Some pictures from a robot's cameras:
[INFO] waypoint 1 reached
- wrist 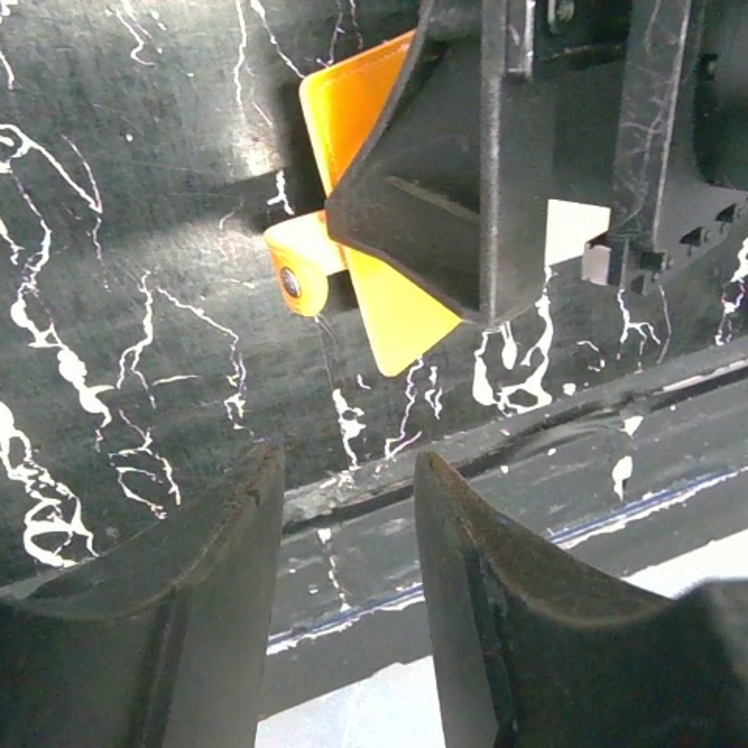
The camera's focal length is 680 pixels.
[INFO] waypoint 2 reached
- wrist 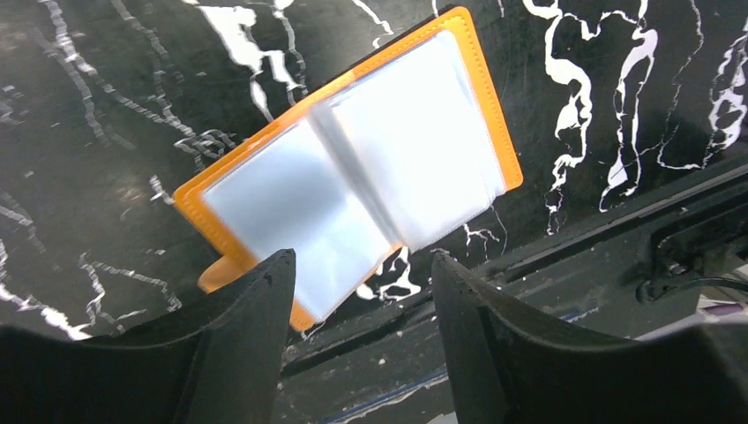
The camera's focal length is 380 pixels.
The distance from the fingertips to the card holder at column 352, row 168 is six centimetres.
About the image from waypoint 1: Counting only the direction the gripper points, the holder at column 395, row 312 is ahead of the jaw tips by eight centimetres.
